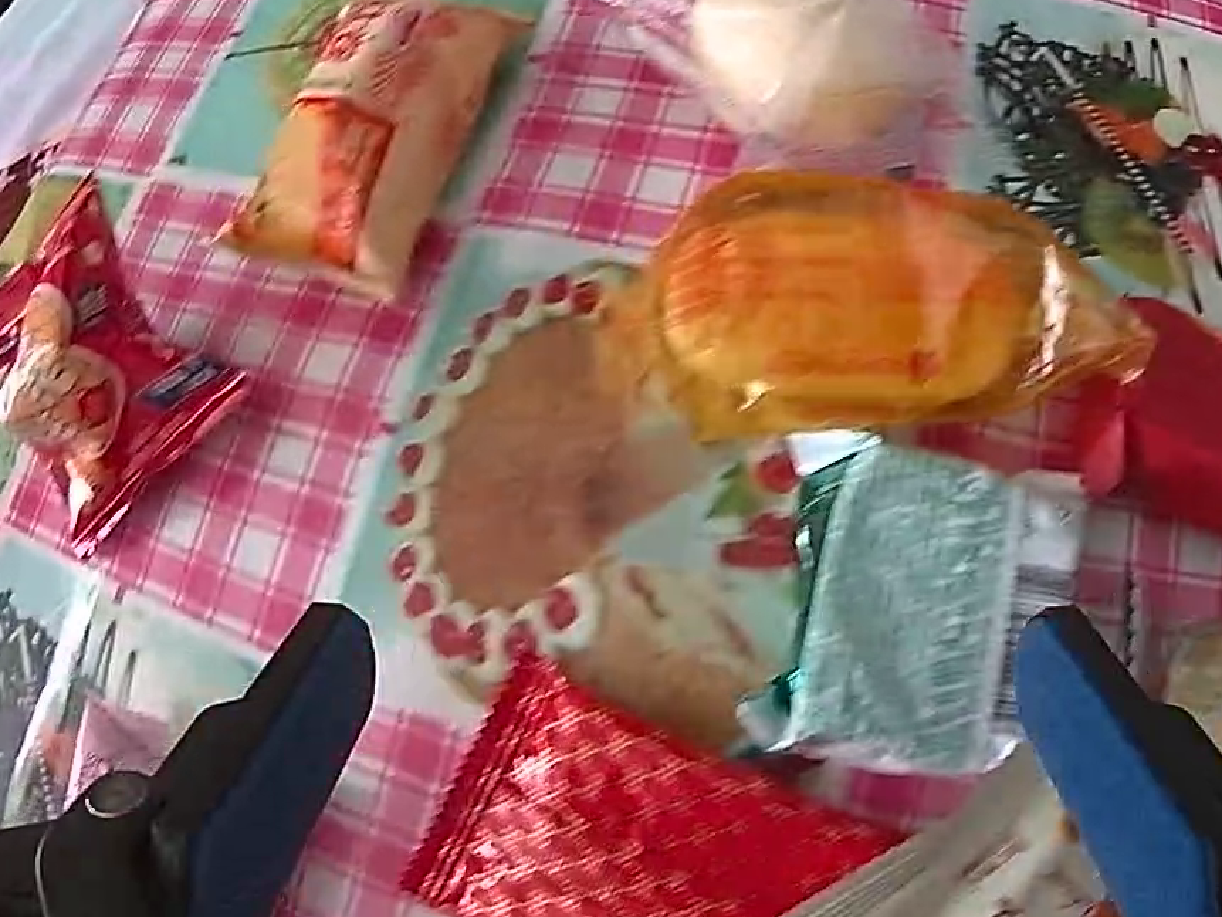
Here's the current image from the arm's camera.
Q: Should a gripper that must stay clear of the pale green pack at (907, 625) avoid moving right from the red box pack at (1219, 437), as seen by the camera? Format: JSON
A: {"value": "no"}
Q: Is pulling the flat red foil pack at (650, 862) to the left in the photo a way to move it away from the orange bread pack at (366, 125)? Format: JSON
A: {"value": "no"}
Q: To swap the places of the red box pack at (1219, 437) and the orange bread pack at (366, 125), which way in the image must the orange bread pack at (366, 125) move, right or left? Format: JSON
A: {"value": "right"}
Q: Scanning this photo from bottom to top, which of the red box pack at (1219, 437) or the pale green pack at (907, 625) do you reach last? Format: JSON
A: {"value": "the red box pack"}
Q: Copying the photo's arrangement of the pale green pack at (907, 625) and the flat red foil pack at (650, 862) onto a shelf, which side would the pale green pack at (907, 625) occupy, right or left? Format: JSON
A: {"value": "right"}
